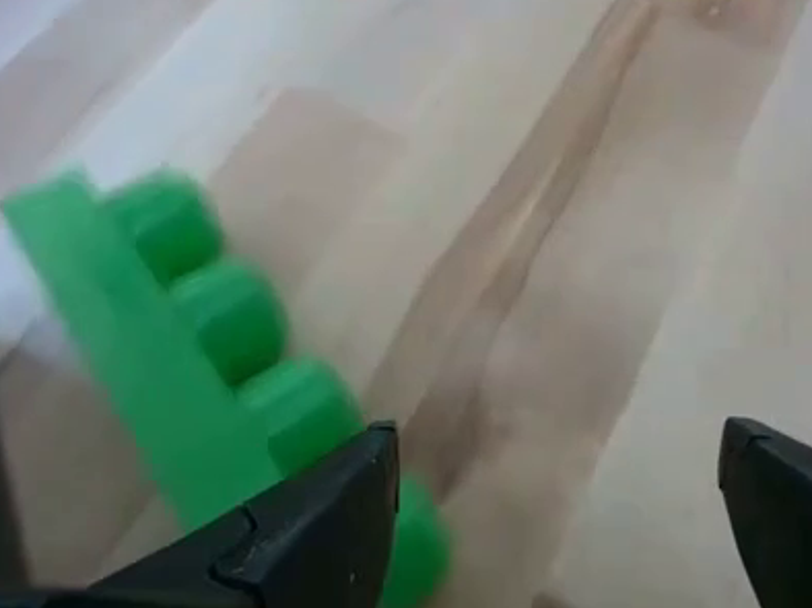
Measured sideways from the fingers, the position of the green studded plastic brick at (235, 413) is 67 millimetres to the left.
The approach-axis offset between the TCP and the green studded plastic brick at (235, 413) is 30 millimetres.
